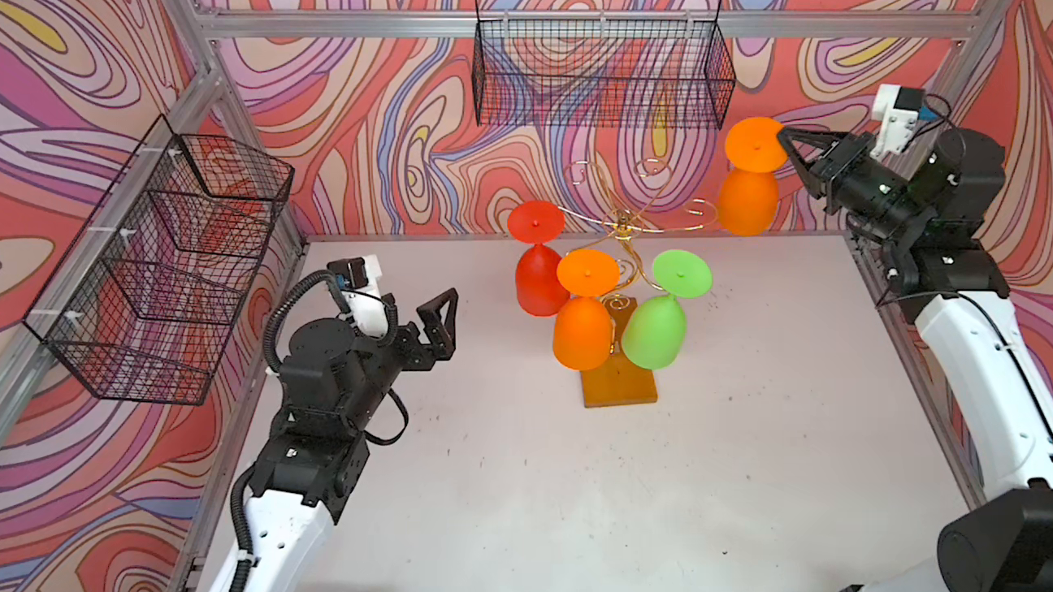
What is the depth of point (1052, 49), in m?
0.82
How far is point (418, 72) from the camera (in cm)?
101.3
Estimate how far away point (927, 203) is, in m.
0.57
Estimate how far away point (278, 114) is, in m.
1.05
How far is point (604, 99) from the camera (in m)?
1.06
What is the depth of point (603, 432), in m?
0.96
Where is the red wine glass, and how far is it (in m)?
(540, 222), 0.786 m
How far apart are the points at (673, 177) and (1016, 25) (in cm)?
56.6
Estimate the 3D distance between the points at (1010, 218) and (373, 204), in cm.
109.9
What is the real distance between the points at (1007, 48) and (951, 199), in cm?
57.3
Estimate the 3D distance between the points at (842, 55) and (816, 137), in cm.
43.5
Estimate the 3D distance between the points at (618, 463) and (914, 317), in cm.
49.2
